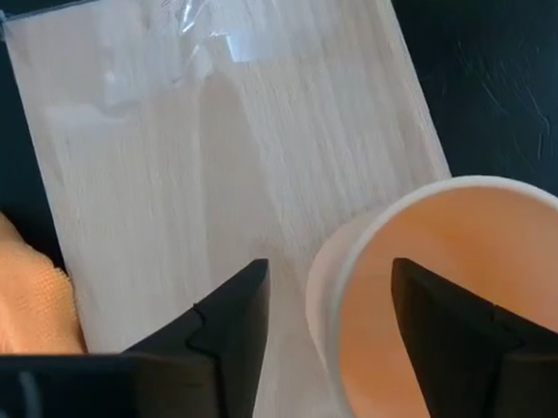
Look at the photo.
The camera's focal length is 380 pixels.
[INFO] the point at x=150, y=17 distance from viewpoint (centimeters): 21.1
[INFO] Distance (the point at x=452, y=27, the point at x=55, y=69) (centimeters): 24.8
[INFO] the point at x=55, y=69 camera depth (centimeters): 20.6
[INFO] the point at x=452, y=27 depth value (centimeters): 25.2
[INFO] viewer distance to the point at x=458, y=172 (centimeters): 24.0
